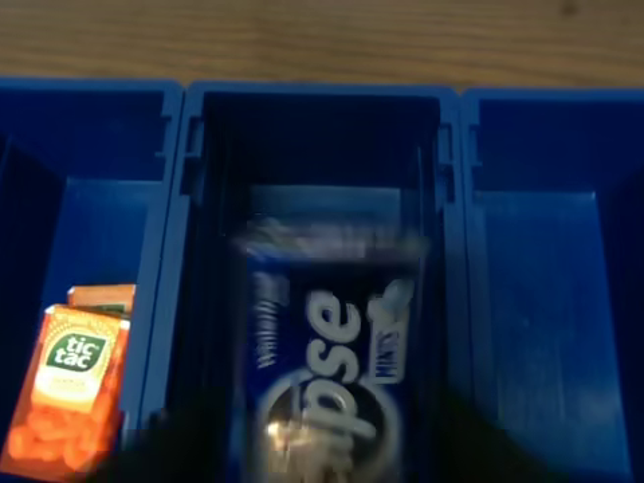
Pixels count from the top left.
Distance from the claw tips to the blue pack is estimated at 20 millimetres.
